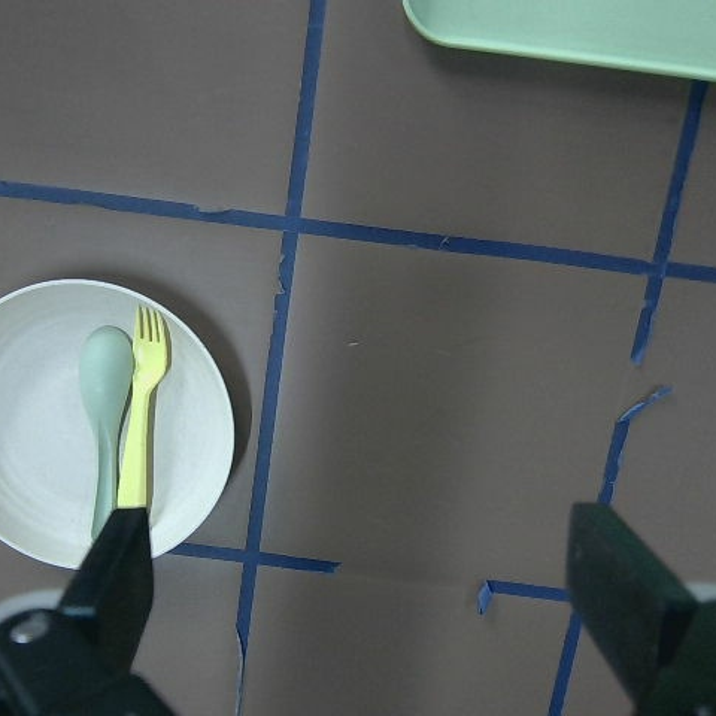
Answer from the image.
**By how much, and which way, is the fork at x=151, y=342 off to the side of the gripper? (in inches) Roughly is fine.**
Lining my fingers up with the fork at x=151, y=342 takes a sideways move of 5 inches left.

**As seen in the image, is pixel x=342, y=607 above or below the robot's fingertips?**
In the image, pixel x=342, y=607 is below the robot's fingertips.

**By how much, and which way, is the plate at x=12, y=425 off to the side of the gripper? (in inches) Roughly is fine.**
Lining my fingers up with the plate at x=12, y=425 takes a sideways move of 9 inches left.

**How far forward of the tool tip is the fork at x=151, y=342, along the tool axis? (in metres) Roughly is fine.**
Only counting the approach direction, the fork at x=151, y=342 is forward of the fingertip plane by 0.30 metres.

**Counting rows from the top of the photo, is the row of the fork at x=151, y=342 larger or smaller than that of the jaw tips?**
The row number is smaller for the fork at x=151, y=342.

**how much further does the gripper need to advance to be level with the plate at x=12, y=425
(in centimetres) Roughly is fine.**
The plate at x=12, y=425 lies ahead of the gripper tips, along the gripper axis, by 31 centimetres.

